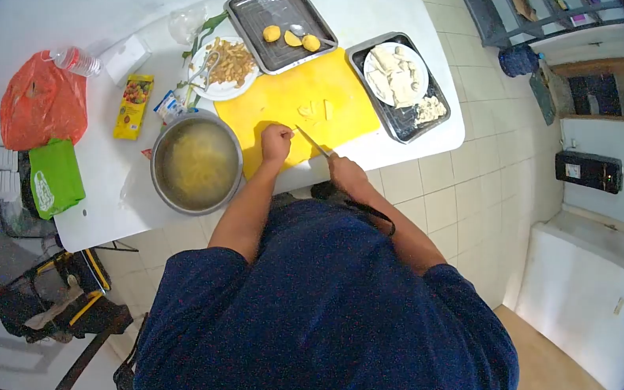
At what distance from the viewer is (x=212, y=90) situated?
644 mm

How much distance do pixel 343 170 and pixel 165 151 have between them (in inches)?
19.92

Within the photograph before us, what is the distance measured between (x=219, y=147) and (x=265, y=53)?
1.048 ft

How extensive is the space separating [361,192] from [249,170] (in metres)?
0.345

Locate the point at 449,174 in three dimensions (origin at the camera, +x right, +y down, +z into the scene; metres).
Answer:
(1.010, -0.153, 1.582)

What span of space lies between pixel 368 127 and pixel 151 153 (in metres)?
0.668

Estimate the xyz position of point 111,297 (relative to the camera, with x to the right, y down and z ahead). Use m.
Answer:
(-1.631, 0.833, 1.339)

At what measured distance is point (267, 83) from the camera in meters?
0.652

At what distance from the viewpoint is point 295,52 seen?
0.663 meters

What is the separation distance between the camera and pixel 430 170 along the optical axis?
156.1cm

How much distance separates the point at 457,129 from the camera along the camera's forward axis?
760mm

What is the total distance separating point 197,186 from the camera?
0.659 metres

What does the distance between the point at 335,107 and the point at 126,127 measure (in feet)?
2.238

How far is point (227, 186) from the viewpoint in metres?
0.692

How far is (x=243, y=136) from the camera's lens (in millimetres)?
685

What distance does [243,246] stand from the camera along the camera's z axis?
0.363 m

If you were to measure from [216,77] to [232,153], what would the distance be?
0.248 meters

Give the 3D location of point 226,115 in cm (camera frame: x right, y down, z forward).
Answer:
(-25.3, -23.9, 66.5)
